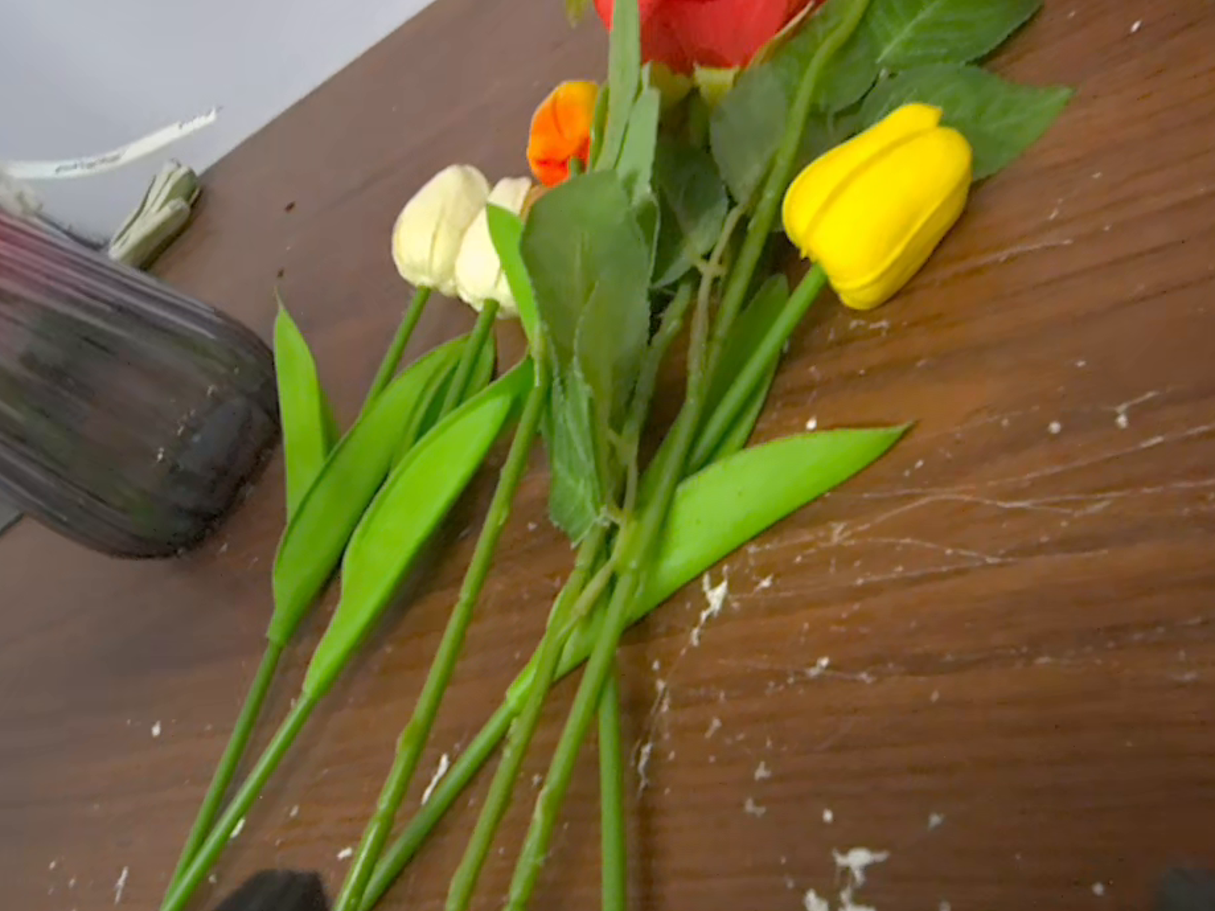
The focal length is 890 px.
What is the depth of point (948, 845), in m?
0.15
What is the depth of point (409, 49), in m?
0.57
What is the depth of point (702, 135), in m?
0.24
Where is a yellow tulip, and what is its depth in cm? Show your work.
Position in the image: (874, 205)
Edges: (814, 260), (964, 138)
Apparent size = √((964 − 814)² + (260 − 138)²) = 193 px
Physical size ≈ 4.3 cm
Depth = focal length × physical size ÷ apparent size = 890 × 4.3 ÷ 193 = 19.8 cm
